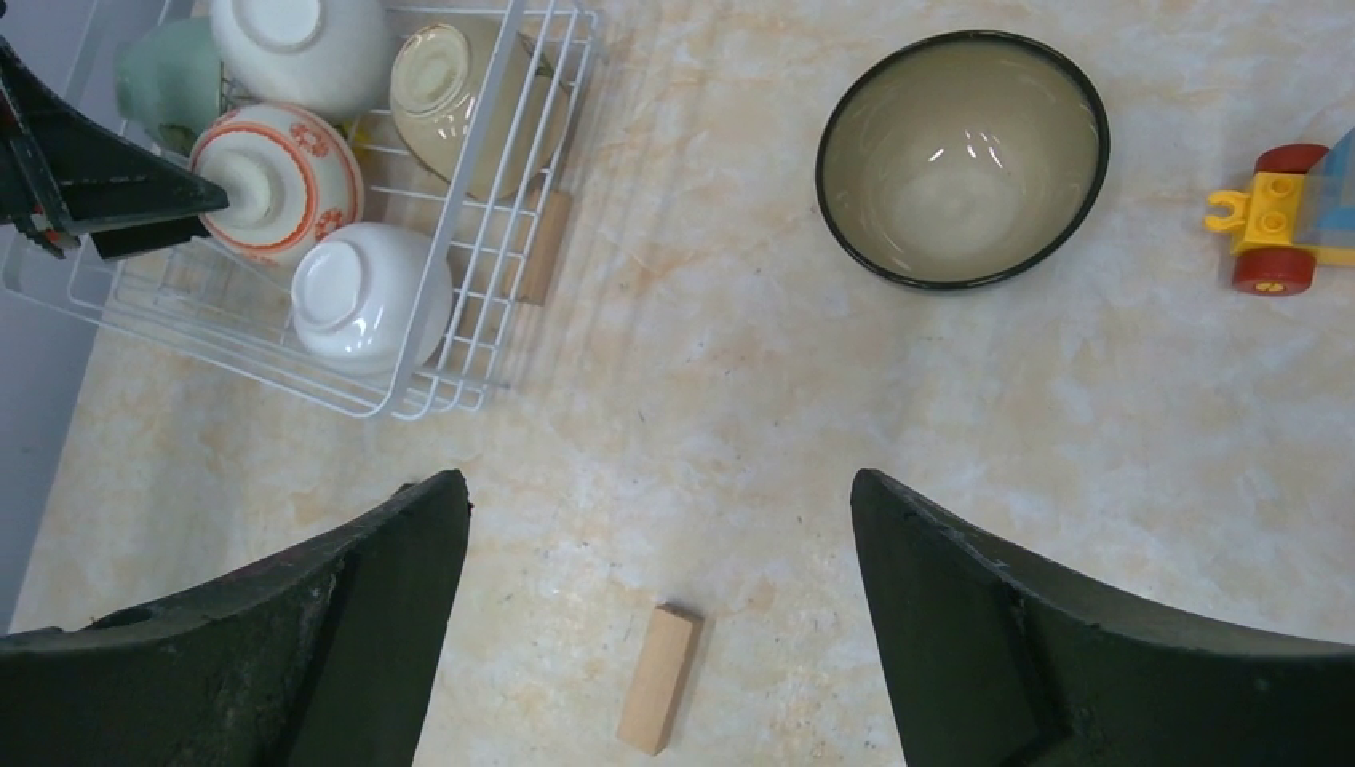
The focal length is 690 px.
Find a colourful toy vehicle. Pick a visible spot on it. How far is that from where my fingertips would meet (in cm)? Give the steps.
Where the fingertips would meet: pixel (659, 483), depth ≈ 14.9 cm
Colourful toy vehicle: pixel (1287, 222), depth ≈ 29.0 cm
Ahead = object depth - fingertip depth = 29.0 - 14.9 = 14.1 cm
Right of the fingertips ≈ 26.3 cm
Down from the fingertips ≈ -9.1 cm
Straight-line distance = √(ahead² + right² + down²) = √(14.1² + 26.3² + (-9.1)²) = 31.2 cm
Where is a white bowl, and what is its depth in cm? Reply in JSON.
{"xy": [355, 280], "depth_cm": 42.1}
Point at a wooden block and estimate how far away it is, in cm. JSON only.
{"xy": [675, 627], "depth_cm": 37.7}
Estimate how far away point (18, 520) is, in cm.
66.5
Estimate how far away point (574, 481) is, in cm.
43.1
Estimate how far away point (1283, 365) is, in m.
0.306
